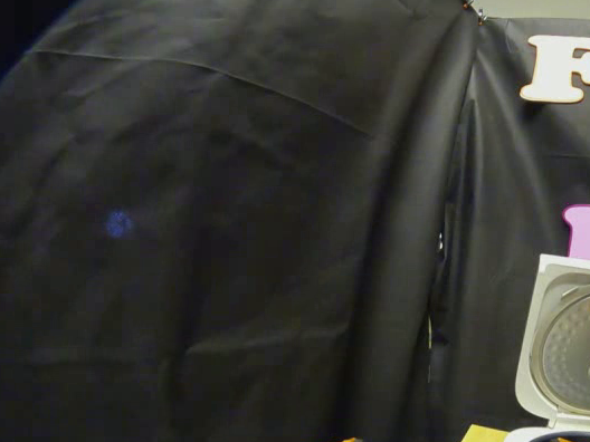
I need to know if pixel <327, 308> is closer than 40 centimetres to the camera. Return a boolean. False
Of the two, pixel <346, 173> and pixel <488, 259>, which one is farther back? Pixel <488, 259>
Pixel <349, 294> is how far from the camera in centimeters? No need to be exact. 61 centimetres
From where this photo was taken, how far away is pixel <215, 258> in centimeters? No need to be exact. 45 centimetres
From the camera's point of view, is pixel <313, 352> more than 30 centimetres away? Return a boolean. True
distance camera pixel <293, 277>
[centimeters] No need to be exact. 53 centimetres
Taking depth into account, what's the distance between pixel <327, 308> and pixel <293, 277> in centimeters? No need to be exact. 10 centimetres
